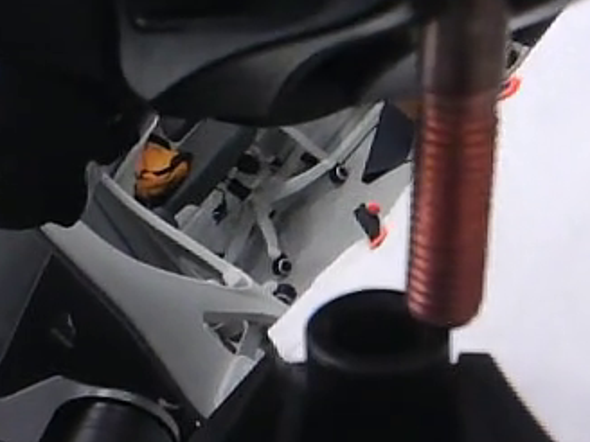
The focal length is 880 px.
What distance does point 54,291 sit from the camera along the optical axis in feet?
3.773

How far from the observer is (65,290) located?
1.143 meters

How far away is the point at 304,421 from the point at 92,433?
0.361 meters

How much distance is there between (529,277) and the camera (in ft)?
1.608

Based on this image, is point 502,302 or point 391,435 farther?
point 502,302

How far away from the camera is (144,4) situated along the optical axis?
12.4 centimetres

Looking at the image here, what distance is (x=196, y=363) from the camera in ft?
3.499

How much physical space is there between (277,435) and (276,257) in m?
2.451

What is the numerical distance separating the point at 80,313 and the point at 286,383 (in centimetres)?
107.5

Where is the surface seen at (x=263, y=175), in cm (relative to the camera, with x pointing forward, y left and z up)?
(298.3, 10.5, 15.4)

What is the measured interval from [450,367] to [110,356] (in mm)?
1075

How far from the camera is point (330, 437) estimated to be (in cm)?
10.2

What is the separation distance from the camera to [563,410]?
1.347 ft

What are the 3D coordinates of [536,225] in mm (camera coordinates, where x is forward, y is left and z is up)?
(513, -142, -3)

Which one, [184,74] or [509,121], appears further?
[509,121]

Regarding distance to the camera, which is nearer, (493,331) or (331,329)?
(331,329)

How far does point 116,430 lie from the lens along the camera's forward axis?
1.457 feet
